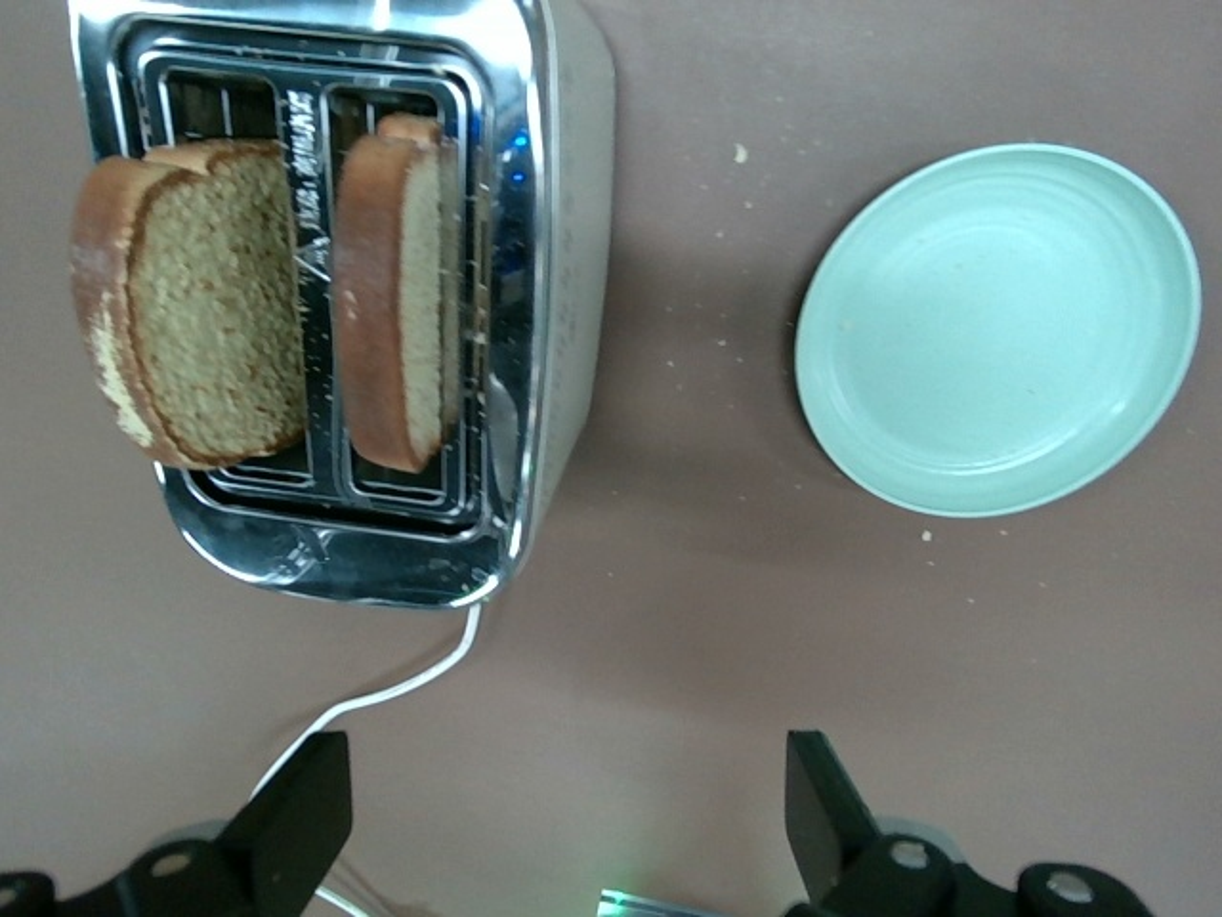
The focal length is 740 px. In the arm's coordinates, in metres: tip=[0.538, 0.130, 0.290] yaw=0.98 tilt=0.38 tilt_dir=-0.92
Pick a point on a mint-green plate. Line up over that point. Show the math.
Mint-green plate: pixel (999, 323)
Going straight down, the gripper lands at: (661, 352)
Offset right in the picture ≈ 0.185 m
Offset up in the picture ≈ 0.020 m
Picture right, in the arm's axes = (cos(yaw), sin(yaw)) = (cos(0.98), sin(0.98)) = (0.557, 0.830)
Picture up, in the arm's axes = (-sin(yaw), cos(yaw)) = (-0.830, 0.557)
Move = offset right × picture right + offset up × picture up = 0.185 × (0.557, 0.830) + 0.020 × (-0.830, 0.557) = (0.086, 0.165) m
New position = tip + move = (0.538, 0.130) + (0.086, 0.165) = (0.624, 0.295) m
Length of the move = √(0.086² + 0.165²) = 0.186 m
Lined up to begin with (within 0.02 m)? 0.186 ≥ 0.02, so no
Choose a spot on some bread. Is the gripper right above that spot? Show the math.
Bread: pixel (184, 272)
Going straight down, the gripper lands at: (661, 352)
Offset right in the picture ≈ -0.133 m
Offset up in the picture ≈ 0.087 m
Picture right, in the arm's axes = (cos(yaw), sin(yaw)) = (cos(0.98), sin(0.98)) = (0.557, 0.830)
Picture up, in the arm's axes = (-sin(yaw), cos(yaw)) = (-0.830, 0.557)
Move = offset right × picture right + offset up × picture up = -0.133 × (0.557, 0.830) + 0.087 × (-0.830, 0.557) = (-0.146, -0.062) m
New position = tip + move = (0.538, 0.130) + (-0.146, -0.062) = (0.392, 0.068) m
Length of the move = √((-0.146)² + (-0.062)²) = 0.159 m
Lined up (within 0.02 m)? 0.159 ≥ 0.02, so no
